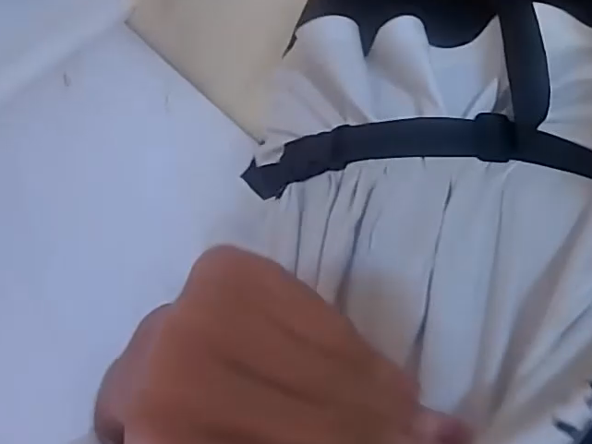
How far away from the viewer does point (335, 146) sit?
0.351 meters

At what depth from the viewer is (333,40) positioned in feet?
1.208

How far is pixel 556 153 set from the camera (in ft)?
1.020

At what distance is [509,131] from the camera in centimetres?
31.1

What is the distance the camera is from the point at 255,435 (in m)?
0.133

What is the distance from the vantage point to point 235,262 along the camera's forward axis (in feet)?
0.548

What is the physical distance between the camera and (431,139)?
1.057 ft

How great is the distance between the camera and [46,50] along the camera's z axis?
1.217 m

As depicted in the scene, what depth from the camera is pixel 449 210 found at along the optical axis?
272 millimetres
